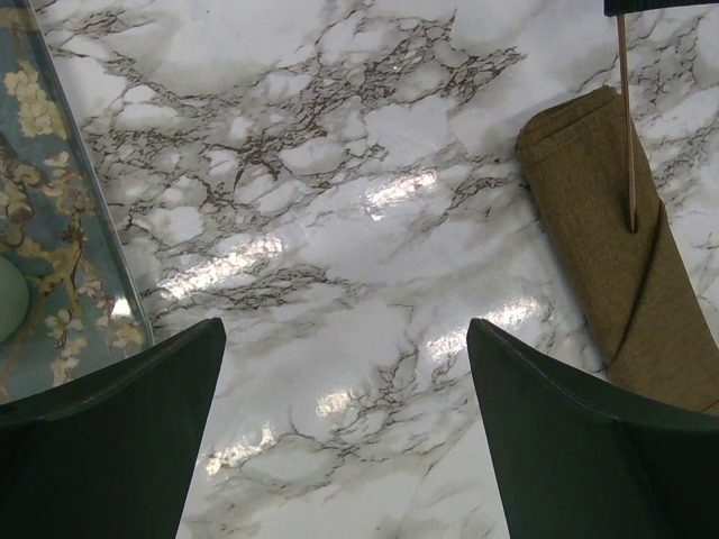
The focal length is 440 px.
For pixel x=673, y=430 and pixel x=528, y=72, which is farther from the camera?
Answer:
Pixel x=528, y=72
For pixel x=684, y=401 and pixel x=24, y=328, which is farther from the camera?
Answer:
Pixel x=684, y=401
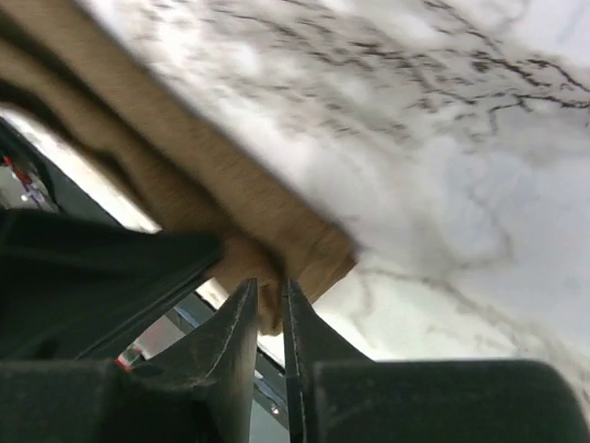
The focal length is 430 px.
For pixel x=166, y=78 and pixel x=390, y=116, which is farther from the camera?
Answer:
Pixel x=166, y=78
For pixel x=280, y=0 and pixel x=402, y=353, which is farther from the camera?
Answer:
Pixel x=402, y=353
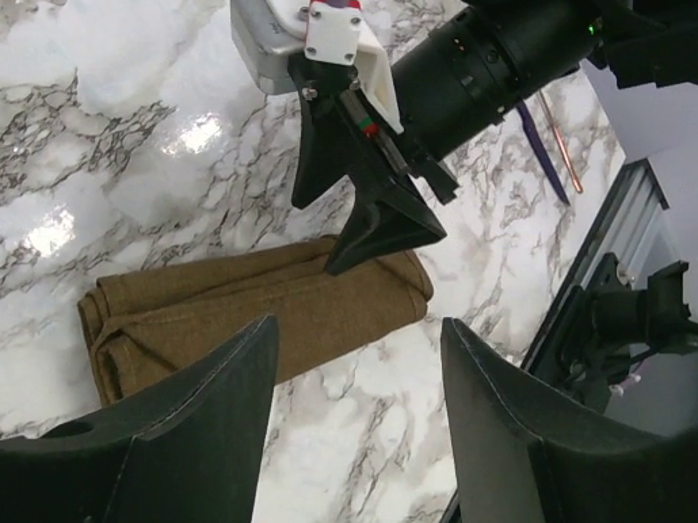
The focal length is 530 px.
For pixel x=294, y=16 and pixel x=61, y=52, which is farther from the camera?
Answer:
Pixel x=61, y=52
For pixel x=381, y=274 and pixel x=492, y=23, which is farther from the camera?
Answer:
Pixel x=381, y=274
